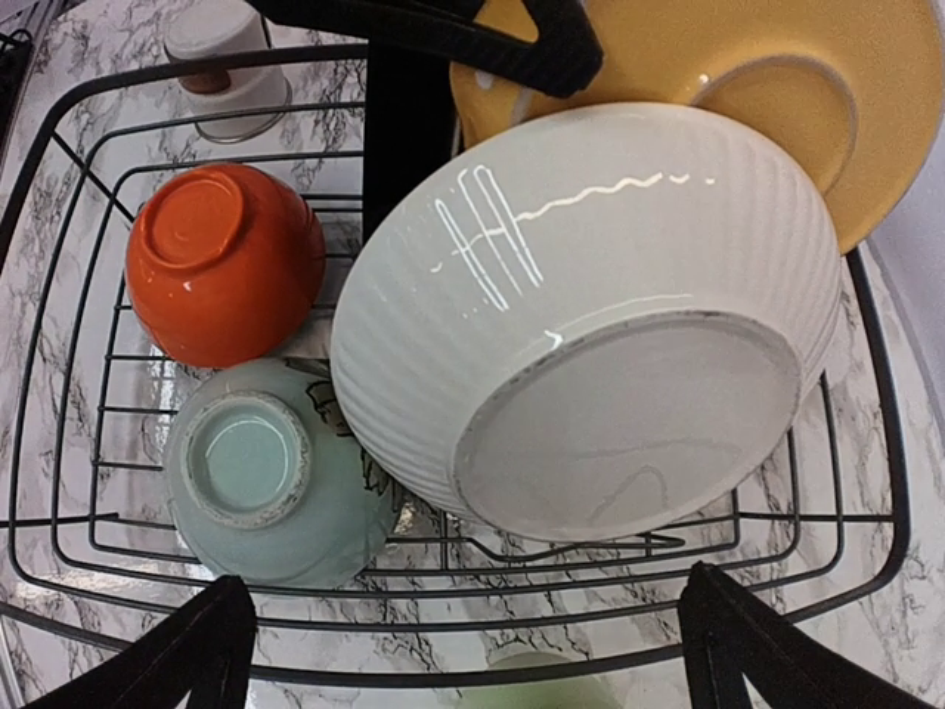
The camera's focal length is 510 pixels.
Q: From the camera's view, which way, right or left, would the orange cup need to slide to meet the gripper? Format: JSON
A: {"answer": "right"}
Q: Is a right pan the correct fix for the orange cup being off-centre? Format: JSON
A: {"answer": "no"}
